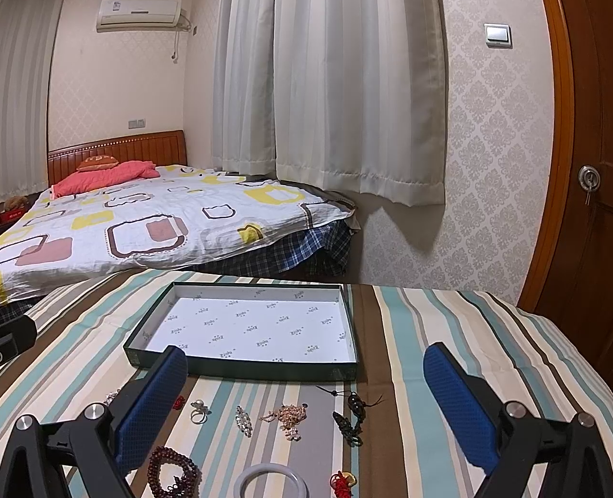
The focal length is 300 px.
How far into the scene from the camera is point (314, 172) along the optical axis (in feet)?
3.92

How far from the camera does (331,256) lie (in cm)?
125.1

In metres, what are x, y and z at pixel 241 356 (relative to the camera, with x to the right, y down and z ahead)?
(-0.095, 0.156, 0.401)

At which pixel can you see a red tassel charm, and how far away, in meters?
[343, 490], 0.205 meters

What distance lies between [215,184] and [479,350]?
142.3 cm

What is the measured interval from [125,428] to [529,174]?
3.120 ft

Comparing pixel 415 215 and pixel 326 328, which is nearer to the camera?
pixel 326 328

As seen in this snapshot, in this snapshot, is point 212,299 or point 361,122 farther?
point 361,122

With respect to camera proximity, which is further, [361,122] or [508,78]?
[361,122]

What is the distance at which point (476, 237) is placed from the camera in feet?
2.73

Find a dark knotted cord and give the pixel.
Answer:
(350, 418)

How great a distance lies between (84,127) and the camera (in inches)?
76.76

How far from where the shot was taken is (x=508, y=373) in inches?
13.65

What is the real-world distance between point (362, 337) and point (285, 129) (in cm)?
114.0

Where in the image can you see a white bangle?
(271, 492)

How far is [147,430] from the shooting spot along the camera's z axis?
69 millimetres

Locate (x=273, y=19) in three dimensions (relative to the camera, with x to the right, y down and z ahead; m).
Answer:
(-0.164, -1.202, 1.183)

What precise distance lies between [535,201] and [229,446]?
91.8 centimetres

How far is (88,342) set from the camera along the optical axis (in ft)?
1.25

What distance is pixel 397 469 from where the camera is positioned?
0.754 feet
